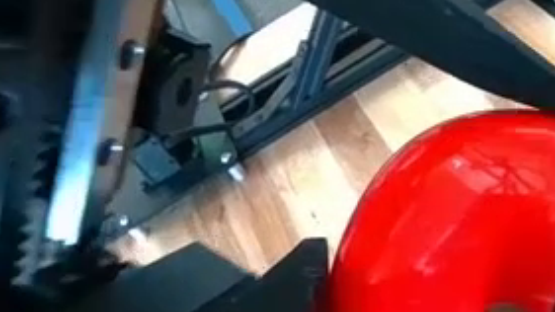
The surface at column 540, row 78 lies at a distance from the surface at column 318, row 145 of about 18.9 inches.
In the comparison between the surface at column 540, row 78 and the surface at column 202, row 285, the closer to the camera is the surface at column 540, row 78.
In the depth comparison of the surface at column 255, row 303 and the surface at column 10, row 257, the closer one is the surface at column 255, row 303.
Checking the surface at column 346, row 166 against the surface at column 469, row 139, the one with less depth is the surface at column 469, row 139.
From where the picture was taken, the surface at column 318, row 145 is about 22.4 inches away.
